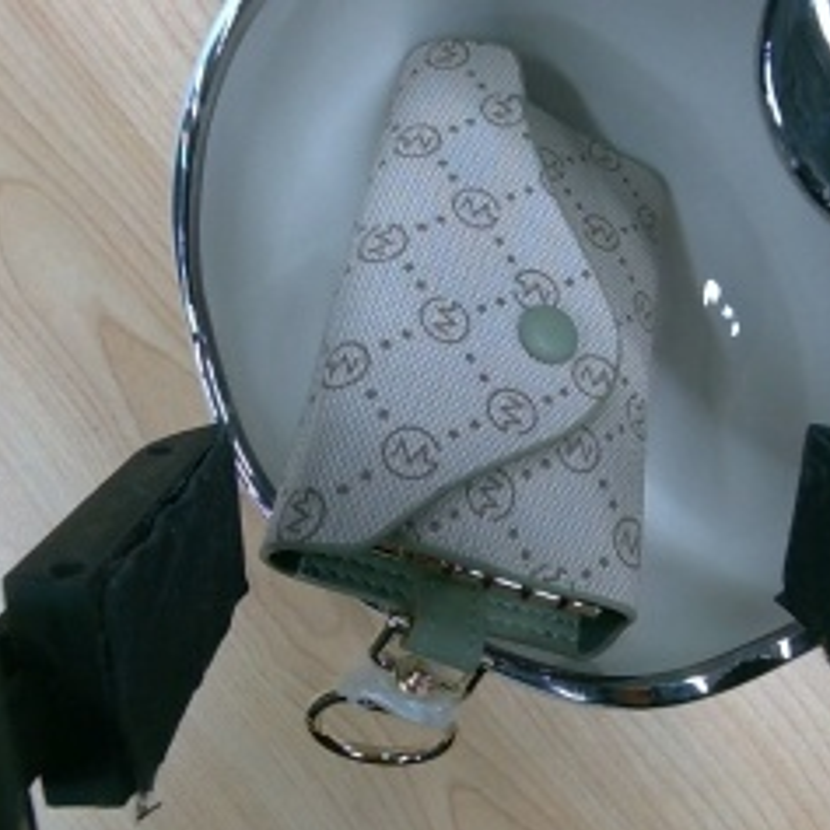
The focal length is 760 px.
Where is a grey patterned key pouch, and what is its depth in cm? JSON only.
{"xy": [460, 499], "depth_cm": 11.8}
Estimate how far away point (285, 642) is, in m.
0.20
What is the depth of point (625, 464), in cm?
13.3
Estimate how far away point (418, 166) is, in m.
0.14
